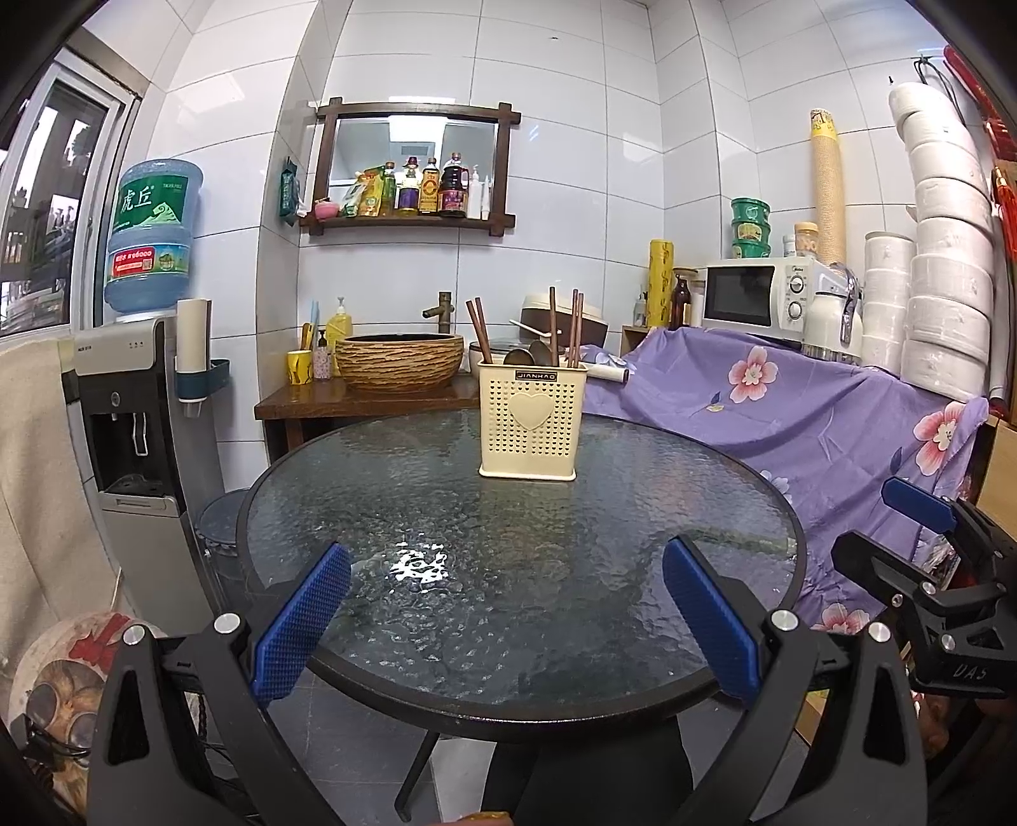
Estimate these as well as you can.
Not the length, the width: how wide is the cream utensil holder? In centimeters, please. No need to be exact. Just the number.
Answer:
13
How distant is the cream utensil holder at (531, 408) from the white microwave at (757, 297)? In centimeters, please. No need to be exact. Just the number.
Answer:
93
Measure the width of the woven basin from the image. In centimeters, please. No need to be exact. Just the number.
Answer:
15
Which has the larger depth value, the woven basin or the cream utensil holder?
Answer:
woven basin
